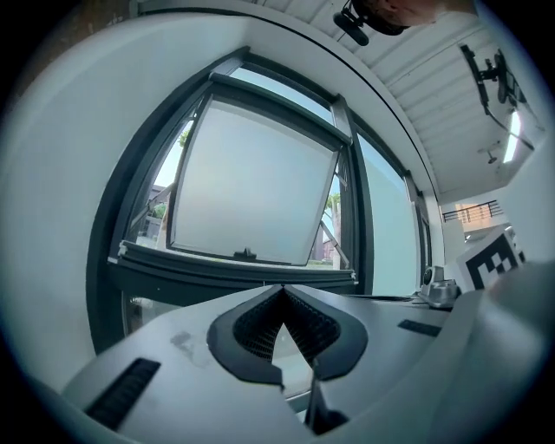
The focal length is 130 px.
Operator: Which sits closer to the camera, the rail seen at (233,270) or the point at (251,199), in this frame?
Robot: the rail seen at (233,270)
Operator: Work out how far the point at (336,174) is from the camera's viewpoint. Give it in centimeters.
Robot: around 74.6 centimeters
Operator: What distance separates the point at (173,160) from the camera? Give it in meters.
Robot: around 0.448 meters
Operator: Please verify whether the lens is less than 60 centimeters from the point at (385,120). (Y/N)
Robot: N
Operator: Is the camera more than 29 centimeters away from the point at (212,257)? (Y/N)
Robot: Y
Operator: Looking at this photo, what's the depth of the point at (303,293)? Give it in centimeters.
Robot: around 8.6 centimeters
